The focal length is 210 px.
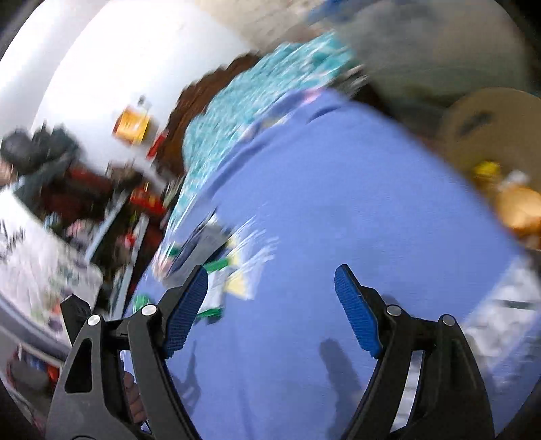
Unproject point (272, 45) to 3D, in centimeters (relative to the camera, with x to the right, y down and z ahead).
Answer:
(1.6, -172.5, 156.2)

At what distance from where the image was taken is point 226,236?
334mm

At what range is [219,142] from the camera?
117.2cm

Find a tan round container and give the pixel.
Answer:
(491, 136)

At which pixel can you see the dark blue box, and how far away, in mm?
[193, 247], 318 mm

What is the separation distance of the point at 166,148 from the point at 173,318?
2.500 metres

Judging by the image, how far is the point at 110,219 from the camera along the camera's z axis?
1562mm

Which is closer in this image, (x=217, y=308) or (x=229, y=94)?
(x=217, y=308)

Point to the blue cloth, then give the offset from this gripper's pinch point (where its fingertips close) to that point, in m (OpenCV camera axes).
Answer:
(355,203), offset (0.079, -0.050, 0.055)

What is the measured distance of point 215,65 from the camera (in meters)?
1.865

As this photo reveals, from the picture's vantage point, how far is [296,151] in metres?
0.331

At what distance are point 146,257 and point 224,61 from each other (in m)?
2.270

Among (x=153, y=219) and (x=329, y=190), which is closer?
(x=329, y=190)

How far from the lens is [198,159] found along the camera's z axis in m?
1.408

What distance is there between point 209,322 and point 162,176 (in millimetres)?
2411

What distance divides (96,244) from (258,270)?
170.9cm

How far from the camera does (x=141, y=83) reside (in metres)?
1.699

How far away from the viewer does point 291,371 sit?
0.438ft

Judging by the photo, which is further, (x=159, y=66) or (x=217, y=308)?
(x=159, y=66)

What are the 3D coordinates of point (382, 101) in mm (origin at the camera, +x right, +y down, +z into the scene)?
(327, -341, 477)
